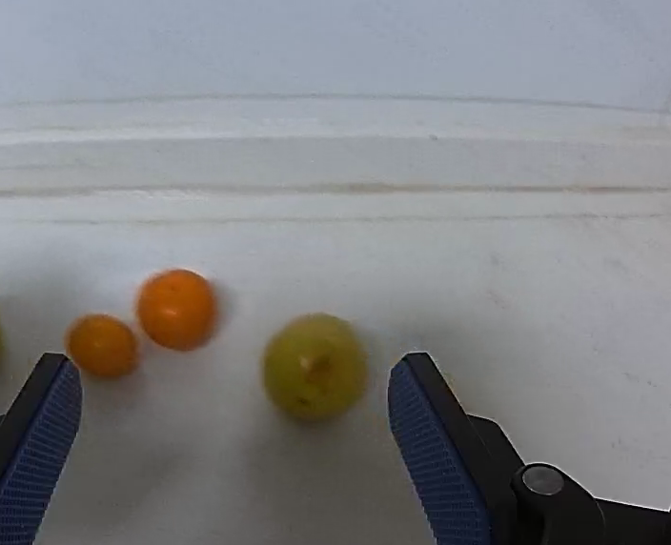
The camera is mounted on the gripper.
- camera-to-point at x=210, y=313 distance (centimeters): 27.9
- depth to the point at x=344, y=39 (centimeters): 32.7
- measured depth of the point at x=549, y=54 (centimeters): 34.9
